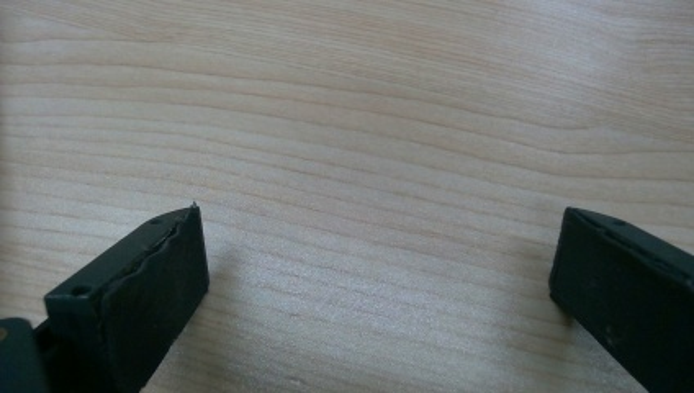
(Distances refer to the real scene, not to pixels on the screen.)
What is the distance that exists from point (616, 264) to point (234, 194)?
3.80 inches

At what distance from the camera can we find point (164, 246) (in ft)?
0.223

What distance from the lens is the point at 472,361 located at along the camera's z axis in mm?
90

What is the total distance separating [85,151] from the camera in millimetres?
116

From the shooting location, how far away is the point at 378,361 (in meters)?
0.090

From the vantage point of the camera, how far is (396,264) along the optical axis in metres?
0.100

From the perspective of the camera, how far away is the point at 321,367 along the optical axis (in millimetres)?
90

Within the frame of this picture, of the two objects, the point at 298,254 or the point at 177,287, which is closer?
the point at 177,287

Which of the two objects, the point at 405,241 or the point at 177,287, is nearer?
the point at 177,287

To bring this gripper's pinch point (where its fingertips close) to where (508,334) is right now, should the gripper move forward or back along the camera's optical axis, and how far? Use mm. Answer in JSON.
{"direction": "back", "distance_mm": 20}

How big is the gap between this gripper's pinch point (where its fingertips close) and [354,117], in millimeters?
36

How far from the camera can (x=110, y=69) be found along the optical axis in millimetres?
133

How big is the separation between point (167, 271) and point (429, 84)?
0.104 meters

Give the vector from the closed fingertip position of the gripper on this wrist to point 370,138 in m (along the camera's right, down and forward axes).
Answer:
(-0.001, -0.026, 0.006)

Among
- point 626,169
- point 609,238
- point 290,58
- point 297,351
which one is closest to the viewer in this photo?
point 609,238

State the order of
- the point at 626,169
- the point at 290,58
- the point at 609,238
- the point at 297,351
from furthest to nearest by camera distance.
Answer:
the point at 290,58, the point at 626,169, the point at 297,351, the point at 609,238

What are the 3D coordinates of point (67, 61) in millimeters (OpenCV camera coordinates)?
(-106, -51, 135)

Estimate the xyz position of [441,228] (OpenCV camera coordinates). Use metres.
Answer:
(0.028, 0.009, 0.105)

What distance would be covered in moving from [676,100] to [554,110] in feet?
0.148

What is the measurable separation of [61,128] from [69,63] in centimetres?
3.2

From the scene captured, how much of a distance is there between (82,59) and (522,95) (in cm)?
16.5

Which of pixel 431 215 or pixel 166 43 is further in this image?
pixel 166 43

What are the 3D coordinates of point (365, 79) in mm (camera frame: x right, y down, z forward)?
(7, -43, 130)

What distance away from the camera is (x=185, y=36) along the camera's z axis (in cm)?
14.0

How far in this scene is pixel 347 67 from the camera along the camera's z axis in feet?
0.435

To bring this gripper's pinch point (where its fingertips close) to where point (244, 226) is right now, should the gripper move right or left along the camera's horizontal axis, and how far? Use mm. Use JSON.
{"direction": "left", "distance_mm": 39}

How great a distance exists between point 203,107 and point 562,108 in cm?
12.6
